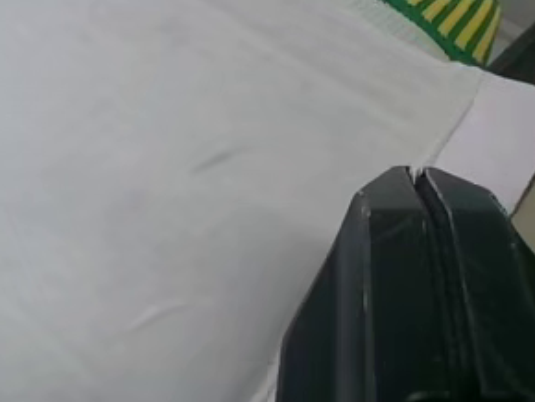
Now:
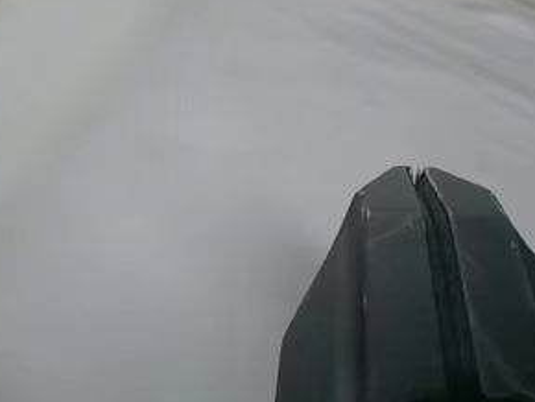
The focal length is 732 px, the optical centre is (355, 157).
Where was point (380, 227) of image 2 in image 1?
on the gripper
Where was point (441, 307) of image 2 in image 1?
on the gripper
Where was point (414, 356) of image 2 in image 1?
on the gripper
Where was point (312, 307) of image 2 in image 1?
on the gripper
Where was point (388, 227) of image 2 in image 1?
on the gripper
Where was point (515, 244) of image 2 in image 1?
on the gripper
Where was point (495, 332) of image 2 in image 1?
on the gripper
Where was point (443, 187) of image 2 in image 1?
on the gripper
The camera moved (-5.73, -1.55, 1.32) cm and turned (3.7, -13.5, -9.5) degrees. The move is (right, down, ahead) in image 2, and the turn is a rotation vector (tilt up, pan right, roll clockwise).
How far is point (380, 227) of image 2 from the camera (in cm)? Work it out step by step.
Match in image 1: it moves with the camera, so can't triangulate
Depth ≈ 7.5 cm
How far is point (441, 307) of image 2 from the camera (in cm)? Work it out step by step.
Match in image 1: it moves with the camera, so can't triangulate
Depth ≈ 6.6 cm
